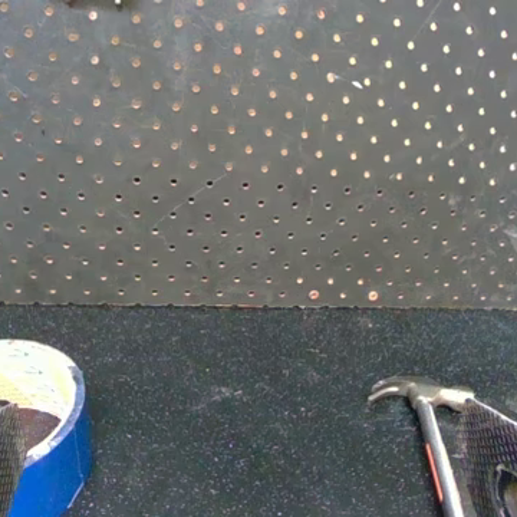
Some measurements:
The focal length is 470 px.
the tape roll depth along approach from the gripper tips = 5 inches
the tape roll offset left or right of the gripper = left: 5 inches
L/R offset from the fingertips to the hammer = right: 5 inches
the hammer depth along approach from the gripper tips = 6 inches
